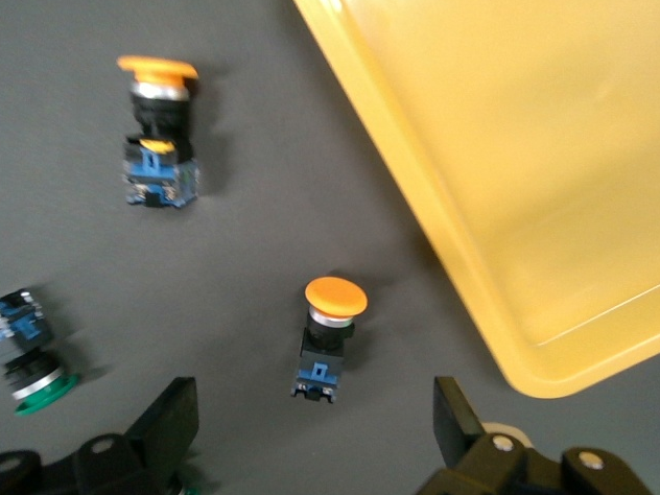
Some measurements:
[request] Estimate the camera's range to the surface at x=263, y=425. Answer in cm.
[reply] 31.4 centimetres
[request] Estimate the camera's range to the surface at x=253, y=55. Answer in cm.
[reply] 23.2 centimetres
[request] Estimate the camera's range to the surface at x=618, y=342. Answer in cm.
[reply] 26.5 centimetres
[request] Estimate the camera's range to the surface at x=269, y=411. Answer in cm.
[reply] 31.0 centimetres
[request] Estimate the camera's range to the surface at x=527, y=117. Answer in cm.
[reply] 24.2 centimetres
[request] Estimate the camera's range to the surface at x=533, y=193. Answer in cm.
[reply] 25.6 centimetres
